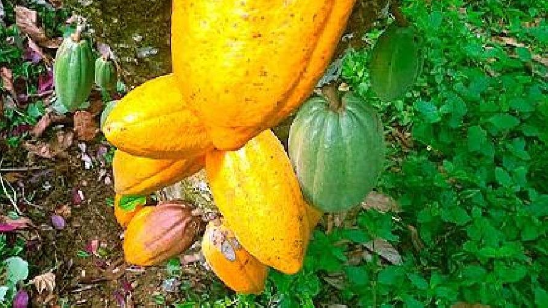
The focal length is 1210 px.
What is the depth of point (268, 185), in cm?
100.6
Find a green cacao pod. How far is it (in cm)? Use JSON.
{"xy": [337, 149], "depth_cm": 101.1}
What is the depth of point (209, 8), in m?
0.841
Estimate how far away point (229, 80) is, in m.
0.834
